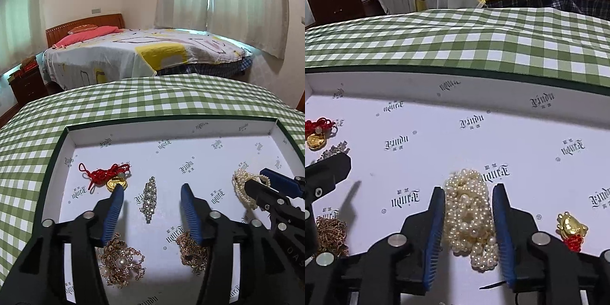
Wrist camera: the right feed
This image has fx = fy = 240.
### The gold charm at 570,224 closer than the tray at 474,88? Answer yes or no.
yes

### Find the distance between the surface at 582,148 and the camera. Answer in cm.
15.4 cm

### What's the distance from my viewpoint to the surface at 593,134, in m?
0.159 m

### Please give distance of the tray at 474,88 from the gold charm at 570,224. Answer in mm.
117 mm

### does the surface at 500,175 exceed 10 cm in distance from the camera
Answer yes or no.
yes

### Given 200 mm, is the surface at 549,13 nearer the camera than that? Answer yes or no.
no

